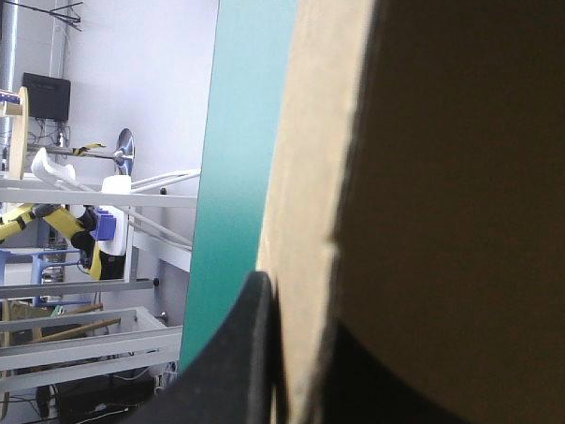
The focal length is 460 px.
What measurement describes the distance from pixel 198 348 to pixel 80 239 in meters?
2.66

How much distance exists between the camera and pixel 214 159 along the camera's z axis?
553 millimetres

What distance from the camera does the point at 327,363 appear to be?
0.08 metres

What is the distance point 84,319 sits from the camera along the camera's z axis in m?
2.49

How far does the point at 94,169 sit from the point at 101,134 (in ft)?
1.21

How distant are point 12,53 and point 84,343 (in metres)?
3.60

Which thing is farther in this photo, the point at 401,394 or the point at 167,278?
the point at 167,278

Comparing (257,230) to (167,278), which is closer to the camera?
(257,230)

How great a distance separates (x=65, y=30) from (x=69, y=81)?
1.698 ft

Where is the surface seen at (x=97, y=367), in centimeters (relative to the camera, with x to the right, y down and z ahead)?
(-71.6, 60.0, 183.8)

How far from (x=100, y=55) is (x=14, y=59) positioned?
1136 mm

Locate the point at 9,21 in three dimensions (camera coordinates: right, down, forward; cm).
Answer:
(-249.5, -174.1, 414.3)

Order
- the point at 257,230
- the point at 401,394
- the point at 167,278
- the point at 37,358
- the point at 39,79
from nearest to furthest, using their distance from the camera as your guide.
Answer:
the point at 401,394 → the point at 257,230 → the point at 37,358 → the point at 167,278 → the point at 39,79

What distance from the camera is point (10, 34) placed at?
4.16 metres

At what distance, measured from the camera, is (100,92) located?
3.69 metres

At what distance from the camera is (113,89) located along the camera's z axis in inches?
135.62

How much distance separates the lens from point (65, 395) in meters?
1.89

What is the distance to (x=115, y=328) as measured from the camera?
8.868 ft

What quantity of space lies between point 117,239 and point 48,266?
1.31 meters

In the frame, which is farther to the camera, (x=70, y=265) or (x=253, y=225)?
(x=70, y=265)

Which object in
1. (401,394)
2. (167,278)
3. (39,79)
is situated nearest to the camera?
(401,394)

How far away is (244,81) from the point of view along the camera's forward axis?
48.6cm

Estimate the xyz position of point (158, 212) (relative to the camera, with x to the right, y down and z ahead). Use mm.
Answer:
(-702, 5, 2618)
